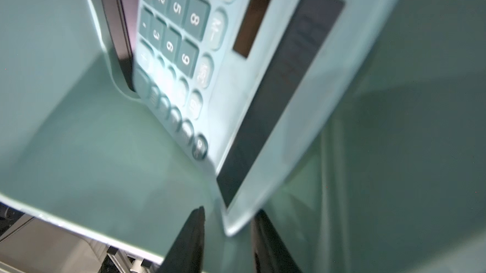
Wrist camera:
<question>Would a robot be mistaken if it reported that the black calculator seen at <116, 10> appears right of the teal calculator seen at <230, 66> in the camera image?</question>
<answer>yes</answer>
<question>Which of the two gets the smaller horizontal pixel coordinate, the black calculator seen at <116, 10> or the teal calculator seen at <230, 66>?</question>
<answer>the black calculator</answer>
